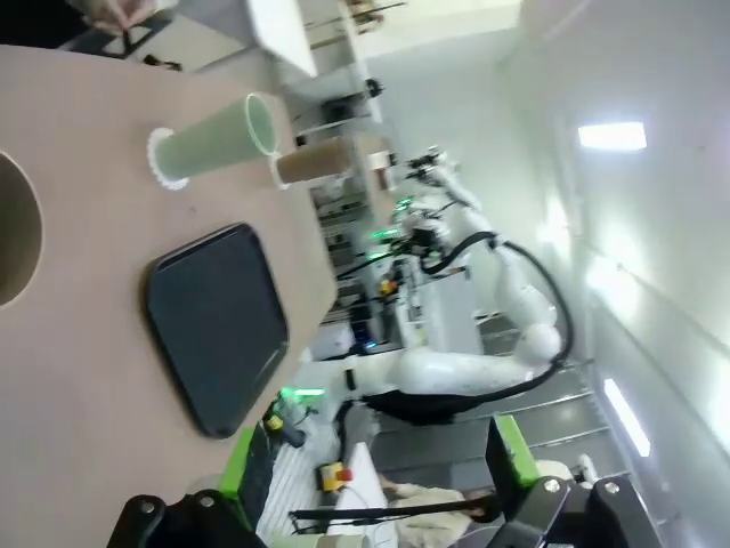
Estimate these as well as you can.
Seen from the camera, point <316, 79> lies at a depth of 3.8 metres.
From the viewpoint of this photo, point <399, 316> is 2.6 metres away.
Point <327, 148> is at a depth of 0.9 metres.
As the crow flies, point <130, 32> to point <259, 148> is 1.6 metres.
